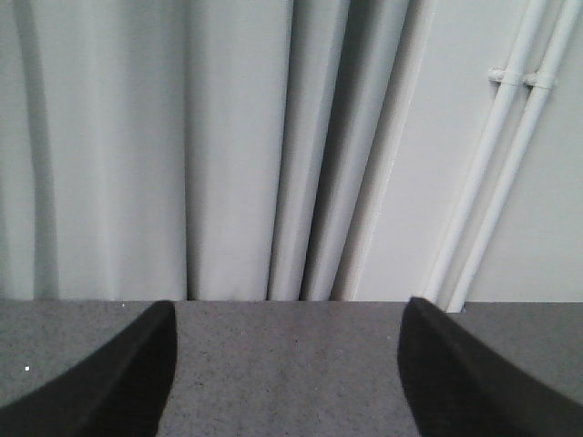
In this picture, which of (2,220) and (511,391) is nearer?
(511,391)

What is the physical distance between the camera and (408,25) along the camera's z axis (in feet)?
1.705

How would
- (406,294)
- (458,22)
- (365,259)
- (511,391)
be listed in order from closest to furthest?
(511,391) < (458,22) < (365,259) < (406,294)

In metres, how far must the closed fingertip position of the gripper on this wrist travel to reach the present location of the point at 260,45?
0.427

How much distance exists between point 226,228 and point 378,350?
25.5cm

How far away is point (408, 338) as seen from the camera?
0.108 metres

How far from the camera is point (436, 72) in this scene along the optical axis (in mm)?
530

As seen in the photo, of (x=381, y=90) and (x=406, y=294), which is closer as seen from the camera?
(x=381, y=90)

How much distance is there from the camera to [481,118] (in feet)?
1.870

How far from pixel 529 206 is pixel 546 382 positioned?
0.792ft

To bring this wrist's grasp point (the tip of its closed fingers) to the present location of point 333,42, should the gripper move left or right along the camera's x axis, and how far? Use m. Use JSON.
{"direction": "right", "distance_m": 0.043}

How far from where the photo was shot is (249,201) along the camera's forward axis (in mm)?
568

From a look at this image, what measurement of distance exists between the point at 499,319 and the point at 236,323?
41.0 centimetres

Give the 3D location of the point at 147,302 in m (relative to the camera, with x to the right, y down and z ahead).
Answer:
(-0.195, 0.124, 0.592)

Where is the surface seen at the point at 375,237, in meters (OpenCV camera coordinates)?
(0.113, 0.039, 0.623)

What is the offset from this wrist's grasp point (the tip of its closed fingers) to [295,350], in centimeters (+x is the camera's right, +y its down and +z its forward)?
(0.0, 14.5, 44.2)

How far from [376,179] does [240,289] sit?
0.244 meters

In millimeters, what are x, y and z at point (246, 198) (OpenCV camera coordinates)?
(-62, -14, 567)

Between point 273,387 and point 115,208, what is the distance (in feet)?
0.907

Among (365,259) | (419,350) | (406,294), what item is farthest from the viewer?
(406,294)

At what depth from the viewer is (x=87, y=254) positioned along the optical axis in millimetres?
571

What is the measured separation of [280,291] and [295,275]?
33mm

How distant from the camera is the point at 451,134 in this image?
0.572 m

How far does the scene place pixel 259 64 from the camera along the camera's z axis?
0.496 meters

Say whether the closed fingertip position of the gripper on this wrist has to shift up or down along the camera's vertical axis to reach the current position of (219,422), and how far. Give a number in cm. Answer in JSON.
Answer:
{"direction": "down", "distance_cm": 18.2}

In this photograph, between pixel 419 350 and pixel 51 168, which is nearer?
pixel 419 350

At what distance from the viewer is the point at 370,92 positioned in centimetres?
53.5
